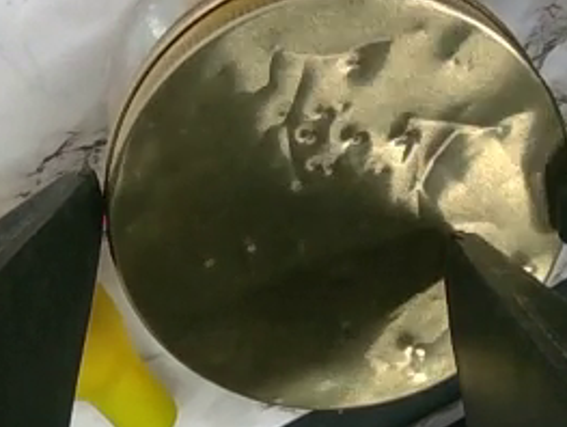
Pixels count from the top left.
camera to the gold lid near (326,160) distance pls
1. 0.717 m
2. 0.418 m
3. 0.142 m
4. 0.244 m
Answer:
3. 0.142 m
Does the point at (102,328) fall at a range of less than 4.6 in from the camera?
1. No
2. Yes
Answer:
1. No
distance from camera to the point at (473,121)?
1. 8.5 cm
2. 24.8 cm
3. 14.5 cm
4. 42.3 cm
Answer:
3. 14.5 cm
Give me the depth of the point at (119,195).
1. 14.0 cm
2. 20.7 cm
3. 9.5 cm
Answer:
1. 14.0 cm
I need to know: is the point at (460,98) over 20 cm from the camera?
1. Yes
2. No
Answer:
2. No
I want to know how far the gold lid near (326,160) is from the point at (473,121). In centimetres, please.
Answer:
2.7 cm.
